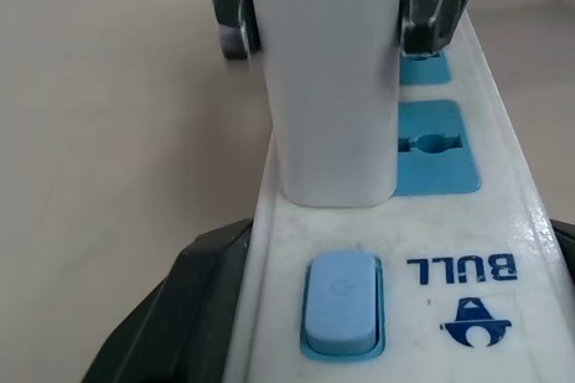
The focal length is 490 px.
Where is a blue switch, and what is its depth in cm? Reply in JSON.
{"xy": [341, 322], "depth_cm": 7.2}
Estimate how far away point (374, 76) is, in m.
0.073
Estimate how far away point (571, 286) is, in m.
0.078
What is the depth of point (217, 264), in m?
0.078
